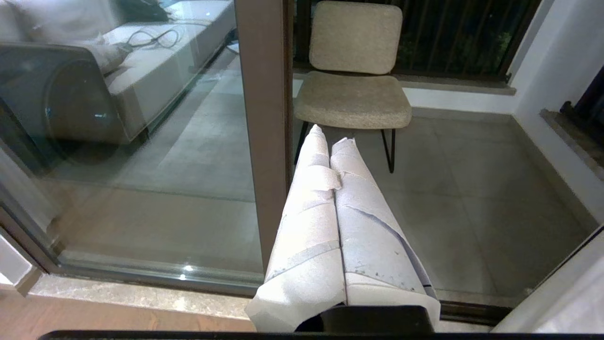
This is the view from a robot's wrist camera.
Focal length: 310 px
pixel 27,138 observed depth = 76.8 centimetres
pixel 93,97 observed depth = 66.4 centimetres
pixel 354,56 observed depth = 182.8 centimetres
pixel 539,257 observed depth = 133.6 centimetres
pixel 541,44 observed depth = 182.0 centimetres
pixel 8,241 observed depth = 103.6 centimetres
